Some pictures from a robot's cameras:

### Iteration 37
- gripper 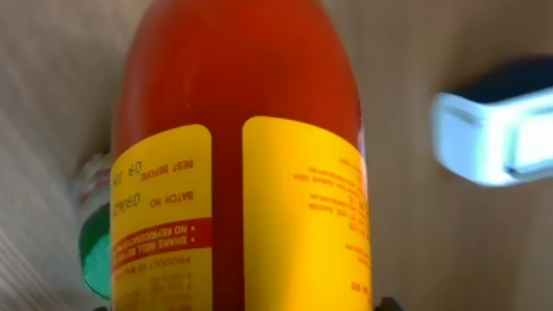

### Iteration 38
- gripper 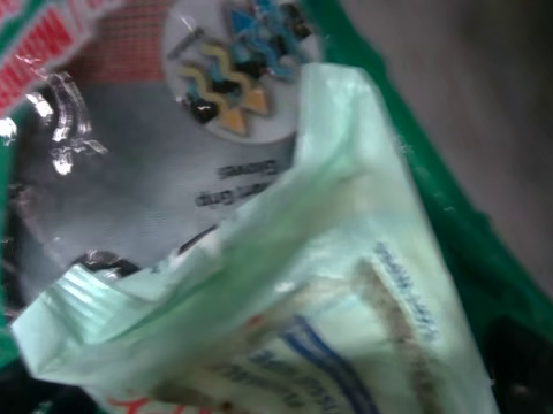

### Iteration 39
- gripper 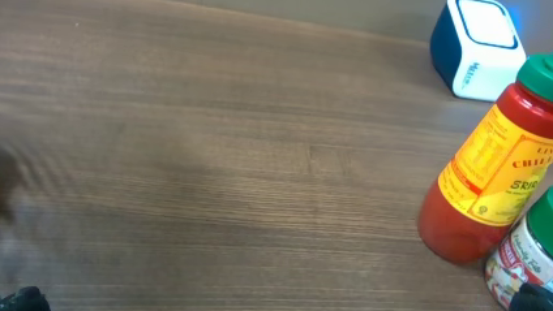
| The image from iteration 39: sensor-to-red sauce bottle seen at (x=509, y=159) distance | 10.0 inches. |
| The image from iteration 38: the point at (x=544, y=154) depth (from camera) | 3.4 inches. |
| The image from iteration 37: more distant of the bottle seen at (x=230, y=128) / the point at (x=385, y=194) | The point at (x=385, y=194). |
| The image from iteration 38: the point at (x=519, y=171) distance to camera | 3.5 inches. |
